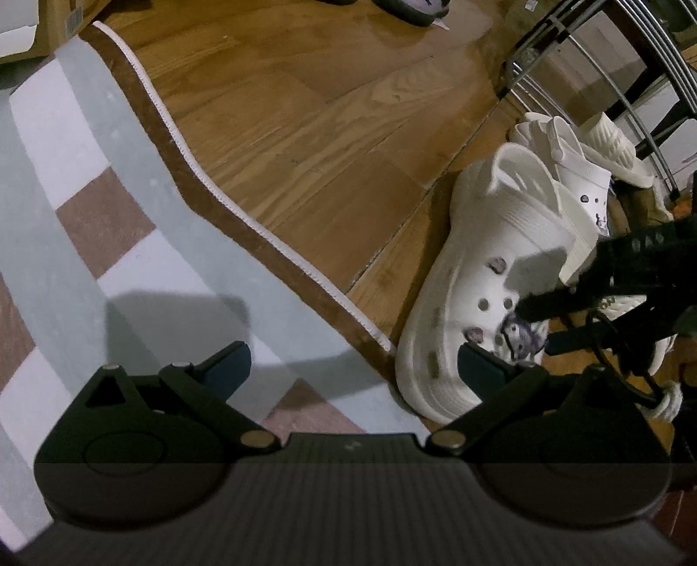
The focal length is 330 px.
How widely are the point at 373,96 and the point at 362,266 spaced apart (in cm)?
21.7

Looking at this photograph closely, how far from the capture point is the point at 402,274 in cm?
26.9

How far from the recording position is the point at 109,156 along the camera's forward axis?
0.186 meters

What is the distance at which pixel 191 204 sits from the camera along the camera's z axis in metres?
0.209

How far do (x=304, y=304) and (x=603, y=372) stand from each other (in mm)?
182

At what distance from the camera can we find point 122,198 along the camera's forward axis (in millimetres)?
185

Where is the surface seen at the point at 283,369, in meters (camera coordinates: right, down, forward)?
(-0.044, 0.060, 0.200)

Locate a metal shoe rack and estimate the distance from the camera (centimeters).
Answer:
[597,65], 35.6 centimeters

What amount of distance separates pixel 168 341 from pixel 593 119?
62.6 cm

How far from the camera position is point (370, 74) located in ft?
1.164

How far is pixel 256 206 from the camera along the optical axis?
0.234m

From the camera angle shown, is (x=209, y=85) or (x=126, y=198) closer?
(x=126, y=198)

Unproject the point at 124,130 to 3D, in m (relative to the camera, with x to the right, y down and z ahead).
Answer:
(-0.181, -0.115, 0.194)

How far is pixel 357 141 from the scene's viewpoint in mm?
301

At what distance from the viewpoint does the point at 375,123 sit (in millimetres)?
322

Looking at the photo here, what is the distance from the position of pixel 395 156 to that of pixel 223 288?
212mm

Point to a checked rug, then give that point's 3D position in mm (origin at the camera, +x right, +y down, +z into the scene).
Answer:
(87,173), at (-196, -75, 174)

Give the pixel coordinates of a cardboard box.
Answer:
(26,26)

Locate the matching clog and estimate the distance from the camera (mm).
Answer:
(579, 183), 346 mm

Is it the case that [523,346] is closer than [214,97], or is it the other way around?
[523,346]

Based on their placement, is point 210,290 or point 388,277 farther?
point 388,277
